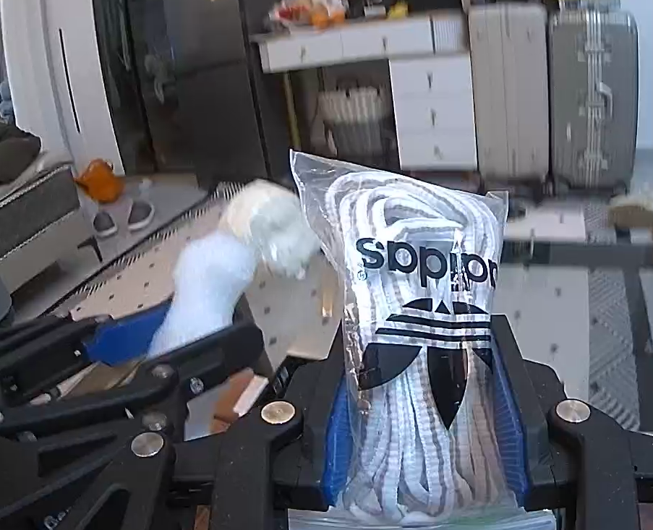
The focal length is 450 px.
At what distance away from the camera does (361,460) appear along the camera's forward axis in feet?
0.340

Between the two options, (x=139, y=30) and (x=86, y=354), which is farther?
(x=139, y=30)

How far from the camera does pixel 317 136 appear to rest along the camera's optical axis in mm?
2231

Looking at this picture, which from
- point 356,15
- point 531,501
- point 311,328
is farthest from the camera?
point 356,15

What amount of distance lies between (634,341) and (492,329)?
1.018 feet

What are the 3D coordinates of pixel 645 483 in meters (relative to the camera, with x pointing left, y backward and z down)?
(-0.055, -0.059, 0.043)

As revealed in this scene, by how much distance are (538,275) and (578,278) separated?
0.148 ft

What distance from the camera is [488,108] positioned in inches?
60.85

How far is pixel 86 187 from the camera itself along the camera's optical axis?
98.83 inches

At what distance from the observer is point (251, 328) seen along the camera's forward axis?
0.552ft

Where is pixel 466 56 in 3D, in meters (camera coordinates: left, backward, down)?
(-0.507, -1.492, -0.794)

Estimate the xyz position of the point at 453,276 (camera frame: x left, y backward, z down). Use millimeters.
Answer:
(-31, -108, 3)

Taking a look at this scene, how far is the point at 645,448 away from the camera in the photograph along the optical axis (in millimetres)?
64

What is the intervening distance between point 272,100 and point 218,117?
301 millimetres

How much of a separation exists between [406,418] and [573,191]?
173.3 centimetres

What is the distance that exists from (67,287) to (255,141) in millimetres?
1119

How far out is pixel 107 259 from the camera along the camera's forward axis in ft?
5.984

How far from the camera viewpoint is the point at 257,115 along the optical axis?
6.606 ft

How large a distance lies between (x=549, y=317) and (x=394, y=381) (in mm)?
342

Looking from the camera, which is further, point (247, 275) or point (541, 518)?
point (247, 275)

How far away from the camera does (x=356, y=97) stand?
1.839 meters

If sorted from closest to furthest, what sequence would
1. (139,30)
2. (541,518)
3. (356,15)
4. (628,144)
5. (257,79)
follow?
(541,518) < (628,144) < (356,15) < (257,79) < (139,30)
